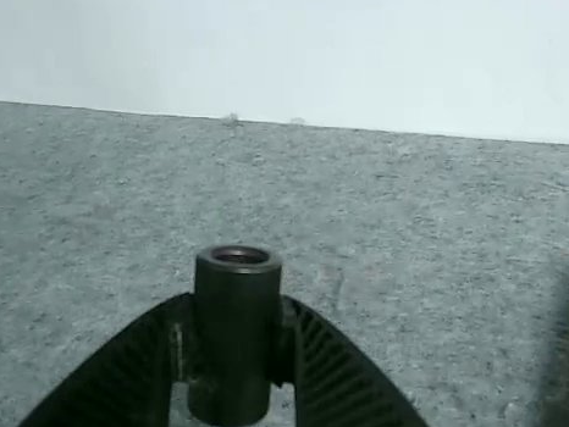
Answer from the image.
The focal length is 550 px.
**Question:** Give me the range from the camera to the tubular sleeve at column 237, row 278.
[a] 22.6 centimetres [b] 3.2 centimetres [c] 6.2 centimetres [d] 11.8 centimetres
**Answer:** [d] 11.8 centimetres

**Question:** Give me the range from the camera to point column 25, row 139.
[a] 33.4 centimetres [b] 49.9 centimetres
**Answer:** [b] 49.9 centimetres

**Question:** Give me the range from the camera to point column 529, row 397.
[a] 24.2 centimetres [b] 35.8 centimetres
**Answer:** [a] 24.2 centimetres

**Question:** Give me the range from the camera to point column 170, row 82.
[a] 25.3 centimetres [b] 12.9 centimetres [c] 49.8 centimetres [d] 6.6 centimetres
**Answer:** [c] 49.8 centimetres

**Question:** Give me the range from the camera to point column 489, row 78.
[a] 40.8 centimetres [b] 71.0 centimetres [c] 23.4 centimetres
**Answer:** [a] 40.8 centimetres

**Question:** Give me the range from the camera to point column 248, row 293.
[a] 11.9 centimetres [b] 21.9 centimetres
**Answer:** [a] 11.9 centimetres

